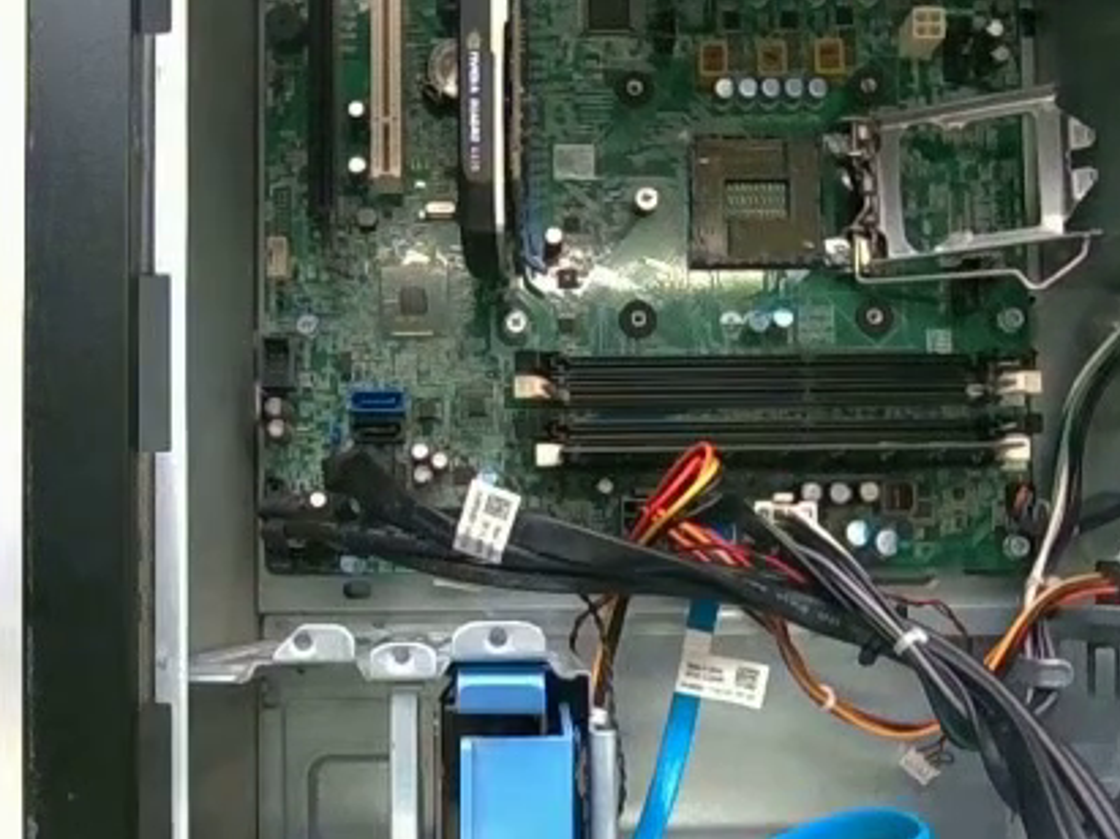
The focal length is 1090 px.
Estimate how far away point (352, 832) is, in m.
0.353
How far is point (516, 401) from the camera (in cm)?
32.8
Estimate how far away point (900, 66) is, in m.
0.344
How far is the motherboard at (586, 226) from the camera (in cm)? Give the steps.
Actual size: about 23.3 cm
Edges: (264, 223), (1019, 232)
Size in pixels = sqrt((1019 - 264)^2 + (232 - 223)^2) = 755 px
Depth = focal length * actual size / size in pixels = 1090 * 23.3 / 755 = 33.6 cm
